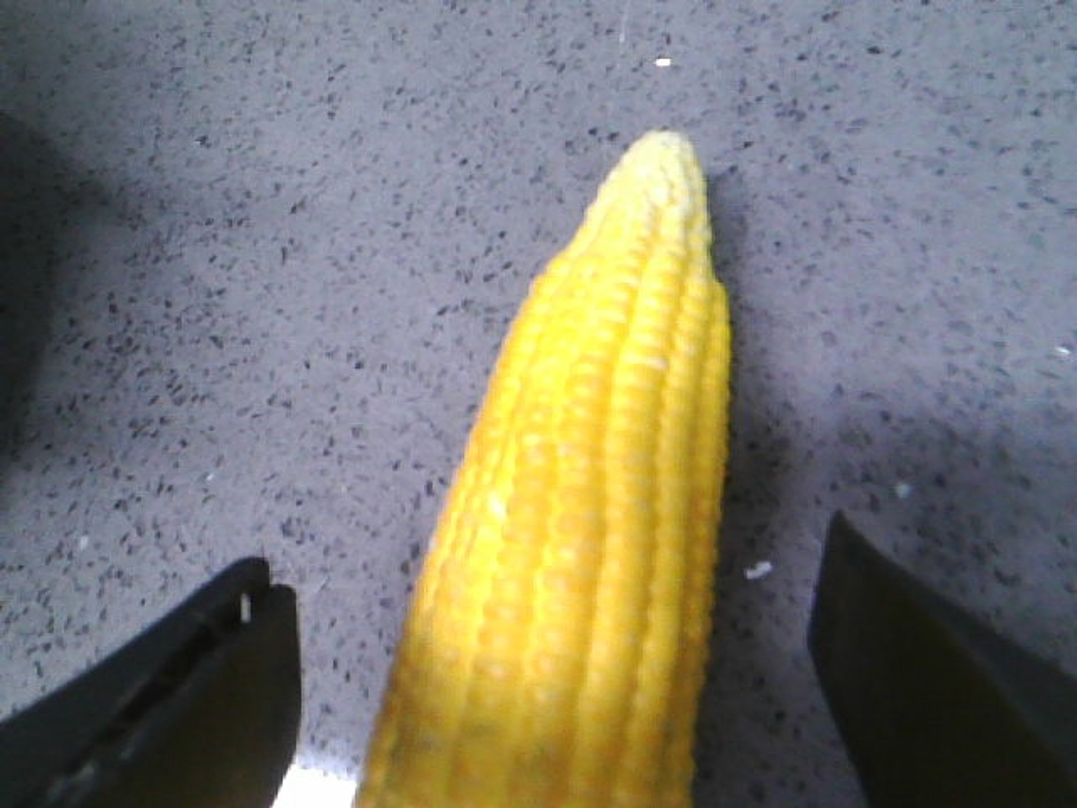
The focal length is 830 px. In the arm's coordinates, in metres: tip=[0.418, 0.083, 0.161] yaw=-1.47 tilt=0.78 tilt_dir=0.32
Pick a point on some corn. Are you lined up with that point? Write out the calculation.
Corn: at (547, 674)
Where the gripper would land if it went straight down: (558, 614)
Error right in the image ≈ -0.002 m
Error up in the image ≈ -0.008 m
Image right, in the arm's axes = (cos(yaw), sin(yaw)) = (cos(-1.47), sin(-1.47)) = (0.101, -0.995)
Image up, in the arm's axes = (-sin(yaw), cos(yaw)) = (0.995, 0.101)
Move = error right * image right + error up * image up = -0.002 * (0.101, -0.995) + (-0.008) * (0.995, 0.101) = (-0.008, 0.001) m
Goal = tip + move = (0.418, 0.083) + (-0.008, 0.001) = (0.410, 0.084) m
Length of the move = sqrt((-0.008)^2 + 0.001^2) = 0.008 m
Lined up (within 0.02 m)? 0.008 < 0.02, so yes
